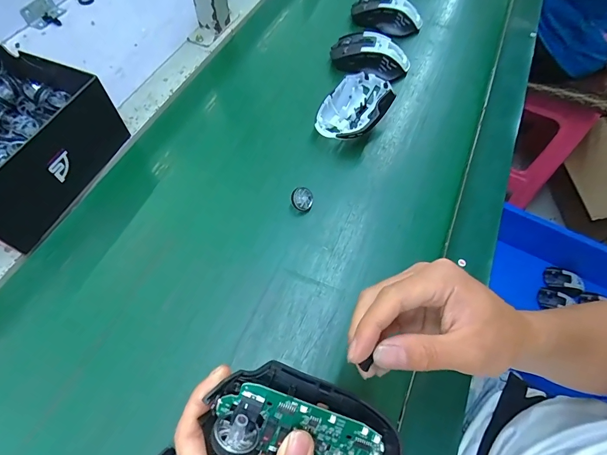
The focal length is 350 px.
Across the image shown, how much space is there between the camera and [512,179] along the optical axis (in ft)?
3.80

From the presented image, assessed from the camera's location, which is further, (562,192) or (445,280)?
(562,192)

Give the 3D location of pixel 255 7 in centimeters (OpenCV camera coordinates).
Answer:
(-8.1, -37.0, 58.2)

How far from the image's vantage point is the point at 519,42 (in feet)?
1.87

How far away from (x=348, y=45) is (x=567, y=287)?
0.94 metres

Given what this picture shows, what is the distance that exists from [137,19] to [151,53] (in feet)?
0.31

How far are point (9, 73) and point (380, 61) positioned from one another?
0.47 metres

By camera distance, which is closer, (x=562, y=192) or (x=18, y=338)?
(x=18, y=338)

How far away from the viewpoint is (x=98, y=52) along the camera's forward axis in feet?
1.73

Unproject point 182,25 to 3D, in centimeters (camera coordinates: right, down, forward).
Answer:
(-19.4, -32.4, 55.5)

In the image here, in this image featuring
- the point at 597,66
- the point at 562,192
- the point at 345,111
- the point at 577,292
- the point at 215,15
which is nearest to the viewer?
the point at 345,111

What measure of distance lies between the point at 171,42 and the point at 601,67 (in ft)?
3.28

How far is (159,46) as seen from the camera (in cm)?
53.6

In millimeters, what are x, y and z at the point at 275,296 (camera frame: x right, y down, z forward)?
(-28, 70, 350)

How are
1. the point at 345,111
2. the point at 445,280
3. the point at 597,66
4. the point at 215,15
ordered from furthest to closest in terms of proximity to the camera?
the point at 597,66
the point at 215,15
the point at 345,111
the point at 445,280

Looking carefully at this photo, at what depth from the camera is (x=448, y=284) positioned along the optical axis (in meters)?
0.22

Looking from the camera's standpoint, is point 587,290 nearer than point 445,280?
No

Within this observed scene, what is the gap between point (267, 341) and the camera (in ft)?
1.08

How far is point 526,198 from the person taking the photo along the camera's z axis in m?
1.20

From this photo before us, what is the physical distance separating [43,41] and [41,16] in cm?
6.5

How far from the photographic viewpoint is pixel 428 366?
0.20 metres

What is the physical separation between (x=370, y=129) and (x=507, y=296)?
0.91 meters

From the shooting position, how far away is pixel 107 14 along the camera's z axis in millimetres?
579
